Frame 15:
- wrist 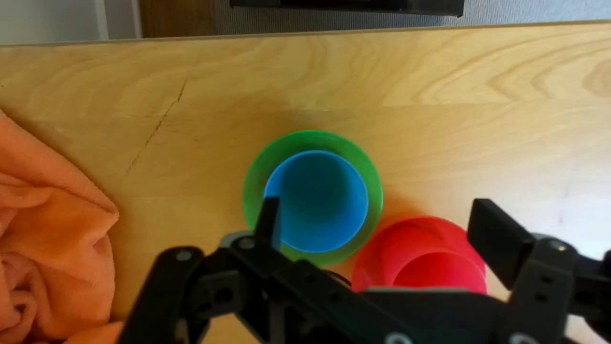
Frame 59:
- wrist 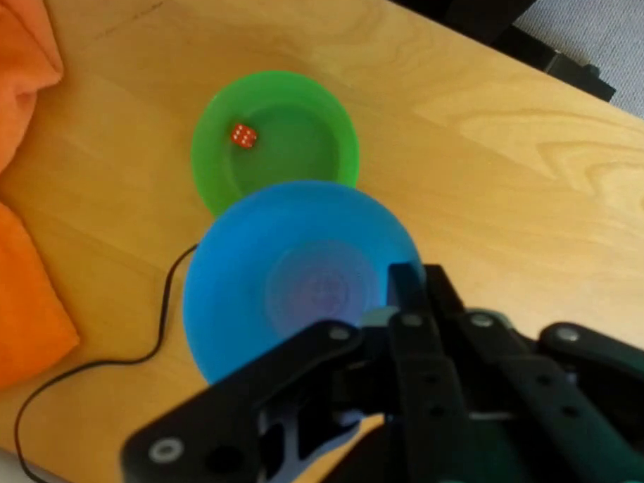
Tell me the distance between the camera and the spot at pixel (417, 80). ~39.3 centimeters
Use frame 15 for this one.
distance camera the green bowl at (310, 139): ~28.8 centimeters
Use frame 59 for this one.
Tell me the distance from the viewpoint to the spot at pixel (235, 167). ~40.8 centimeters
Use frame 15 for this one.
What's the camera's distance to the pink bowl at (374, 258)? ~28.6 centimeters
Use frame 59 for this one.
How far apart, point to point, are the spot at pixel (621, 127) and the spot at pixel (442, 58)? ~14.2 centimeters
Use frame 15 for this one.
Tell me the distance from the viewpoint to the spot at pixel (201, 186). ~34.7 centimeters
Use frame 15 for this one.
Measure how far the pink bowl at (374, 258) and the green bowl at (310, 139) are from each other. ~11.1 centimeters
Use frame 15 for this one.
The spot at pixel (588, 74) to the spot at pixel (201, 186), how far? ~37.9 centimeters
